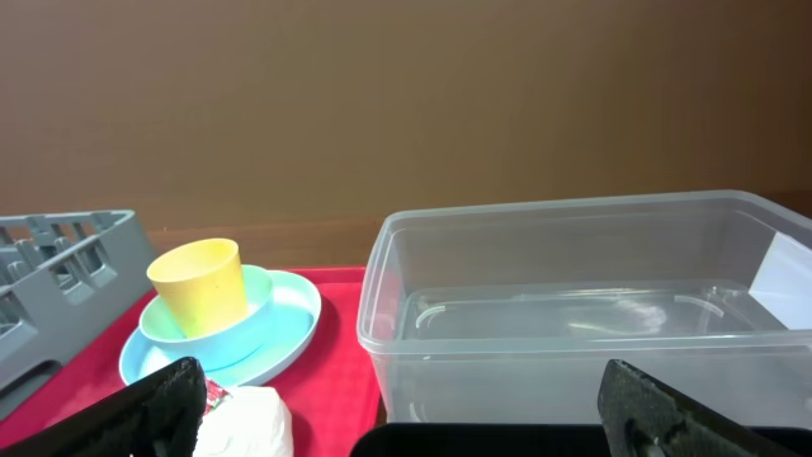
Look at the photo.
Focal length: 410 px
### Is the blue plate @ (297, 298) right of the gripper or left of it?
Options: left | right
left

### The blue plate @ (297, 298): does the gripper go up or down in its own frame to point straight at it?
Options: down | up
down

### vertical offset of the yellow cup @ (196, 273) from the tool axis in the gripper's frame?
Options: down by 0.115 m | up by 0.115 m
down by 0.115 m

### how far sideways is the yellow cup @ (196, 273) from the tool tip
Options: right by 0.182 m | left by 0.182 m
left by 0.182 m

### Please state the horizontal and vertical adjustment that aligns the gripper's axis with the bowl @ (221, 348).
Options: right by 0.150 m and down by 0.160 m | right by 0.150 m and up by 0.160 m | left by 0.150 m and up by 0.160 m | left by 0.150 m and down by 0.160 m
left by 0.150 m and down by 0.160 m

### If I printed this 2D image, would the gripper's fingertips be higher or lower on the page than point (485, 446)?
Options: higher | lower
higher

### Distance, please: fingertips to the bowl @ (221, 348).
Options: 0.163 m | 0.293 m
0.293 m

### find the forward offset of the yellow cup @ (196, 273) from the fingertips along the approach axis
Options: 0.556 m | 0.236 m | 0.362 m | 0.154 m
0.236 m

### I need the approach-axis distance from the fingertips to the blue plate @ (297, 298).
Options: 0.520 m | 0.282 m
0.282 m

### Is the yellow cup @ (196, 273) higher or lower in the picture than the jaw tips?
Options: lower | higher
higher

